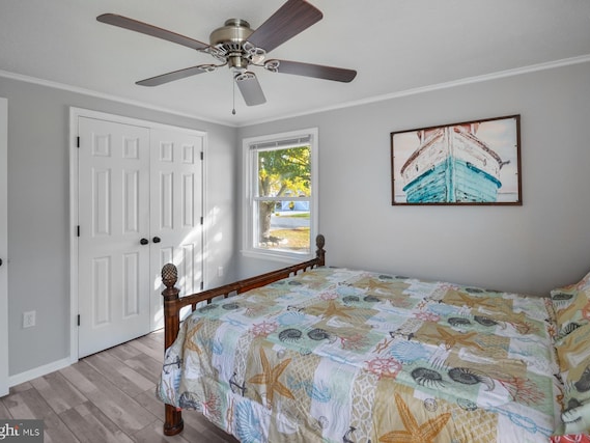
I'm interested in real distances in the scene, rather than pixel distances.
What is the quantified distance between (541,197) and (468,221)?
51cm

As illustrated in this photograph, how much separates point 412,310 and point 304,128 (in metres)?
2.31

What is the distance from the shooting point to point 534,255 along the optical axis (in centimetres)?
229

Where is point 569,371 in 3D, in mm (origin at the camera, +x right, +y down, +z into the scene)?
(960, 525, 1081)

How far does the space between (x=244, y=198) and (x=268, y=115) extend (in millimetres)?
1077

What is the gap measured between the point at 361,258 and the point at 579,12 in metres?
2.24

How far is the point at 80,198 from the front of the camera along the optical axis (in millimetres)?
2794

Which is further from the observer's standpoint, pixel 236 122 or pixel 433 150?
pixel 236 122

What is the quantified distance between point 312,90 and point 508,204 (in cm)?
183

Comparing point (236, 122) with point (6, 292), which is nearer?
point (6, 292)

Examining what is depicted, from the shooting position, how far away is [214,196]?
3.88 meters

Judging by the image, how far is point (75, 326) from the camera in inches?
109

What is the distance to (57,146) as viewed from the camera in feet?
8.73

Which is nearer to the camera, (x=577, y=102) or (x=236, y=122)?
(x=577, y=102)

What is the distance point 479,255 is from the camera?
2496 mm

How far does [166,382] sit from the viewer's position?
1732mm

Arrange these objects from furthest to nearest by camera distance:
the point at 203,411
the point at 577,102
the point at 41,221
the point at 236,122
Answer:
the point at 236,122
the point at 41,221
the point at 577,102
the point at 203,411

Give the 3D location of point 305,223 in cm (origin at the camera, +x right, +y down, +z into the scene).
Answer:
(12, 2, 359)

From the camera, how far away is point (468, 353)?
1.31 m

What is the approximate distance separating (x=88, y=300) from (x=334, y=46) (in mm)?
2881

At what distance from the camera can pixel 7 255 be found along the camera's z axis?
2408mm

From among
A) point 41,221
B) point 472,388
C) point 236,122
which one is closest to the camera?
point 472,388

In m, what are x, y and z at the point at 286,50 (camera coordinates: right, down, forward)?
(-0.05, -1.08, 2.01)
